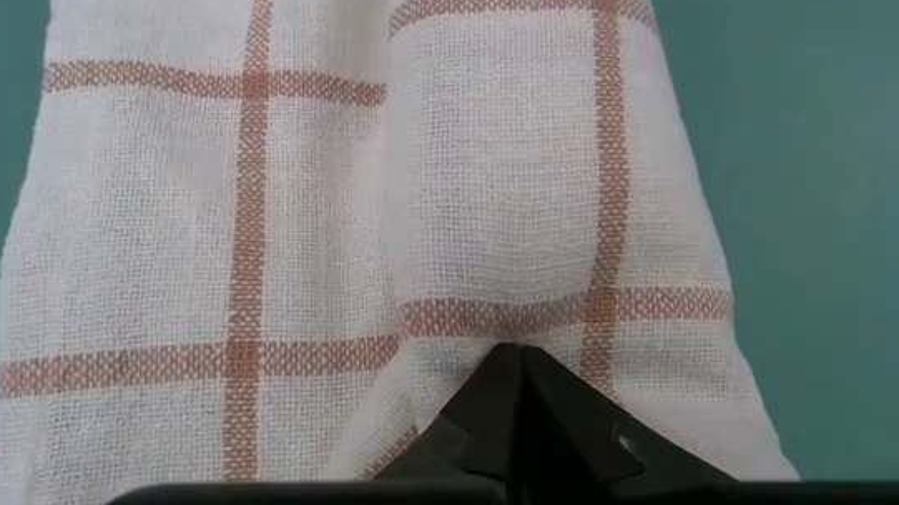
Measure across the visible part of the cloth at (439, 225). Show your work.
True size ≈ 14.6 cm
Edge pixels: (0, 283), (700, 191)
Apparent size = √((700 - 0)² + (283 - 191)²) = 706 px
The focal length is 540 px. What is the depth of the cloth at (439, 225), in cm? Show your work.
Depth = focal length × true size / apparent size = 540 × 14.6 / 706 = 11.2 cm
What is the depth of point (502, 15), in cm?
11.0
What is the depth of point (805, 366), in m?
0.123
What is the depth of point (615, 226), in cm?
10.8
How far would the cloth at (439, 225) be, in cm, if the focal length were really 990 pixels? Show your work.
Depth = focal length × true size / apparent size = 990 × 14.6 / 706 = 20.5 cm
